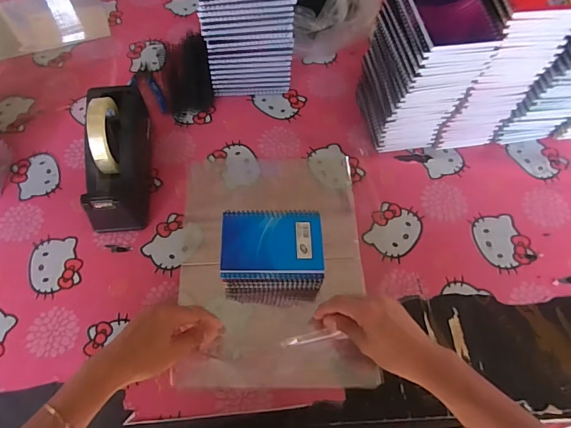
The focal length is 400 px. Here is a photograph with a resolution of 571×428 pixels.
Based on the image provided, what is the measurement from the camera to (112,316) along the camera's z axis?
1.734 feet

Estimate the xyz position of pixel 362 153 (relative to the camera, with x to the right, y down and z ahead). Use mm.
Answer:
(120, -99, 649)

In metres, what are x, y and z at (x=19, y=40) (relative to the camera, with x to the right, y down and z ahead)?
(-0.630, -0.410, 0.870)

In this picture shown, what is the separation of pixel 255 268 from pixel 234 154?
0.22 m

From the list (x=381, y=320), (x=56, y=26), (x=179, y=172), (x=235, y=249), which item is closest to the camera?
(x=381, y=320)

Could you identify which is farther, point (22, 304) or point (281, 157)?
point (281, 157)

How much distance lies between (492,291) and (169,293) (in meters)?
0.44

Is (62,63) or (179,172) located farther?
(62,63)

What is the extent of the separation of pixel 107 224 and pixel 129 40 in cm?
41.5

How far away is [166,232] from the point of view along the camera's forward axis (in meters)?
0.58

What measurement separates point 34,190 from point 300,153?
42.6 centimetres

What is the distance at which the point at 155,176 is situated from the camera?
0.61 metres

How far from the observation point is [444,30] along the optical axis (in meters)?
0.46

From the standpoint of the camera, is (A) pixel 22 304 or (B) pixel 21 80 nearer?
(A) pixel 22 304

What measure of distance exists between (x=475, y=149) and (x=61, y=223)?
0.66m

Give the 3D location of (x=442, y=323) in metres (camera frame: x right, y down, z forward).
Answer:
(0.203, 0.141, 0.557)

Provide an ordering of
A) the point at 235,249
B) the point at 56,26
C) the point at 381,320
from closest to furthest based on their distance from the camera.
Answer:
the point at 381,320
the point at 235,249
the point at 56,26

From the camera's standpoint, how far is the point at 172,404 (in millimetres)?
491

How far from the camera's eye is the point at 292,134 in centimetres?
66.6

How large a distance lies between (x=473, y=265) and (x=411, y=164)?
6.83 inches

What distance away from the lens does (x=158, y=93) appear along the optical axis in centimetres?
67.8

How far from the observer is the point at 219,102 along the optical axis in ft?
2.24

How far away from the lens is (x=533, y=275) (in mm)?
592
